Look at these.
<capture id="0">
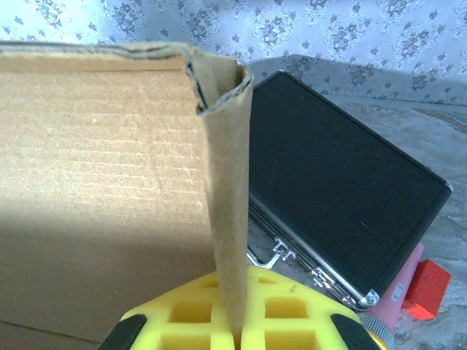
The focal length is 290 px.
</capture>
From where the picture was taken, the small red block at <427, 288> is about 31.9 centimetres away.
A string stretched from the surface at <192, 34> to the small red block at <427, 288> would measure 47.9 centimetres.
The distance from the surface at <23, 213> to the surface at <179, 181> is 6.0 centimetres.
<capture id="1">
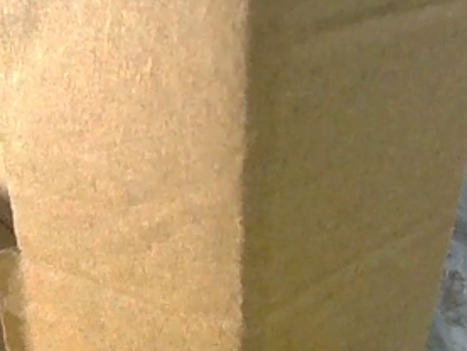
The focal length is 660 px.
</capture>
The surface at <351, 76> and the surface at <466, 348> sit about 37.8 centimetres from each other.
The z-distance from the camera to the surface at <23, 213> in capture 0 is 9.7 centimetres.
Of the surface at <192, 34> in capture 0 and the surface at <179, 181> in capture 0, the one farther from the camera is the surface at <192, 34> in capture 0.
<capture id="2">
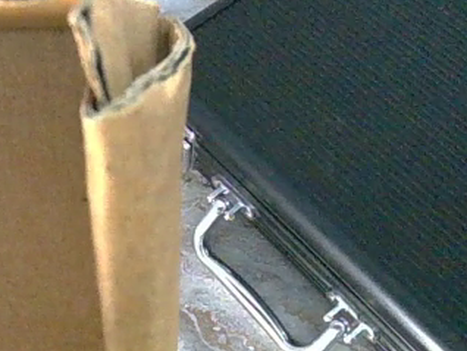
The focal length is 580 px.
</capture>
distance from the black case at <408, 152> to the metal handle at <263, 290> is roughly 11.1 centimetres
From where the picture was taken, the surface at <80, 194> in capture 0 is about 9.0 centimetres away.
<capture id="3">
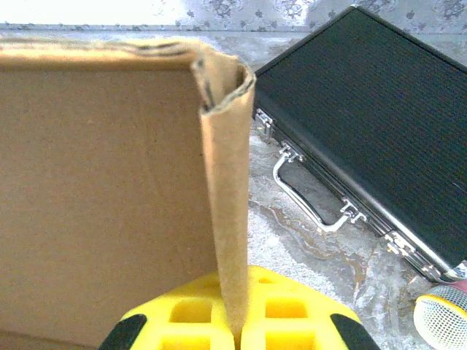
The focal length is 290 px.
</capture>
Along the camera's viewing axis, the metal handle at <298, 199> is 33.1 centimetres out.
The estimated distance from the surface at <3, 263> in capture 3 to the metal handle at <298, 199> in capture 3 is 27.5 centimetres.
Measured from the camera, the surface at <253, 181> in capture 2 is 31.7 centimetres away.
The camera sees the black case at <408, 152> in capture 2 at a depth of 32.3 centimetres.
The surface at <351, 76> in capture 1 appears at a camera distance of 7.0 centimetres.
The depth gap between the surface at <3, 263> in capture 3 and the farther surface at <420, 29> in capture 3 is 33.3 centimetres.
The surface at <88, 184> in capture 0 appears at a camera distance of 8.8 centimetres.
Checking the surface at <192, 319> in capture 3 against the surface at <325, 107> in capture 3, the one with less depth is the surface at <192, 319> in capture 3.
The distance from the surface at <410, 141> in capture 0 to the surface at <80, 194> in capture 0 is 52.3 centimetres.
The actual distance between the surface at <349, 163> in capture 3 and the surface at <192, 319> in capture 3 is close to 25.0 centimetres.
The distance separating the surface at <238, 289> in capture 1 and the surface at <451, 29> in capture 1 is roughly 4.2 centimetres.
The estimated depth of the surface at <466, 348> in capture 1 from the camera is 40.6 centimetres.
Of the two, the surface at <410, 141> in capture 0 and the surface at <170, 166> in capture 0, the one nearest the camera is the surface at <170, 166> in capture 0.
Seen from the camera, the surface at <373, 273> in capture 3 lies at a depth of 29.9 centimetres.
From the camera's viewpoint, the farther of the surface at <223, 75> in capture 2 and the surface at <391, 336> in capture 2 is the surface at <223, 75> in capture 2.
